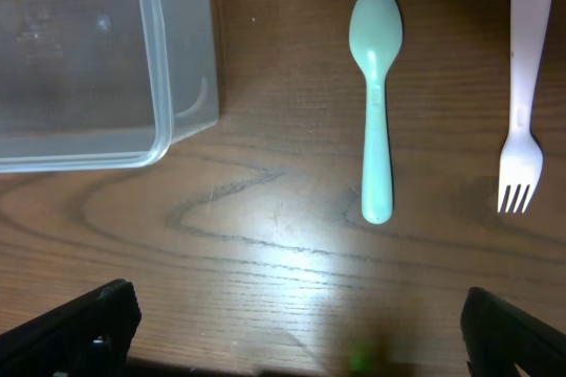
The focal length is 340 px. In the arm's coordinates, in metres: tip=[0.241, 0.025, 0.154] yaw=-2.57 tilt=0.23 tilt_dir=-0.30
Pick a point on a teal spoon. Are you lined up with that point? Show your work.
Teal spoon: at (375, 29)
Where the gripper would land: (329, 179)
Error right in the image ≈ 0.027 m
Error up in the image ≈ 0.101 m
Image right, in the arm's axes = (cos(yaw), sin(yaw)) = (cos(-2.57), sin(-2.57)) = (-0.841, -0.541)
Image up, in the arm's axes = (-sin(yaw), cos(yaw)) = (0.541, -0.841)
Move = error right * image right + error up * image up = 0.027 * (-0.841, -0.541) + 0.101 * (0.541, -0.841) = (0.032, -0.100) m
Goal = tip + move = (0.241, 0.025) + (0.032, -0.100) = (0.273, -0.075) m
Distance to move = sqrt(0.032^2 + (-0.100)^2) = 0.105 m
Lined up (within 0.02 m)? 0.105 >= 0.02, so no
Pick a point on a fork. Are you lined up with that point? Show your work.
Fork: at (522, 153)
Where the gripper would land: (329, 179)
Error right in the image ≈ 0.126 m
Error up in the image ≈ 0.025 m
Image right, in the arm's axes = (cos(yaw), sin(yaw)) = (cos(-2.57), sin(-2.57)) = (-0.841, -0.541)
Image up, in the arm's axes = (-sin(yaw), cos(yaw)) = (0.541, -0.841)
Move = error right * image right + error up * image up = 0.126 * (-0.841, -0.541) + 0.025 * (0.541, -0.841) = (-0.092, -0.089) m
Goal = tip + move = (0.241, 0.025) + (-0.092, -0.089) = (0.149, -0.064) m
Distance to move = sqrt((-0.092)^2 + (-0.089)^2) = 0.128 m
Lined up (within 0.02 m)? 0.128 >= 0.02, so no
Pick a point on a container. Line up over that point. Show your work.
Container: at (89, 71)
Where the gripper would land: (329, 179)
Error right in the image ≈ -0.191 m
Error up in the image ≈ 0.079 m
Image right, in the arm's axes = (cos(yaw), sin(yaw)) = (cos(-2.57), sin(-2.57)) = (-0.841, -0.541)
Image up, in the arm's axes = (-sin(yaw), cos(yaw)) = (0.541, -0.841)
Move = error right * image right + error up * image up = -0.191 * (-0.841, -0.541) + 0.079 * (0.541, -0.841) = (0.203, 0.037) m
Goal = tip + move = (0.241, 0.025) + (0.203, 0.037) = (0.444, 0.062) m
Distance to move = sqrt(0.203^2 + 0.037^2) = 0.206 m
Already lined up (within 0.02 m)? 0.206 >= 0.02, so no
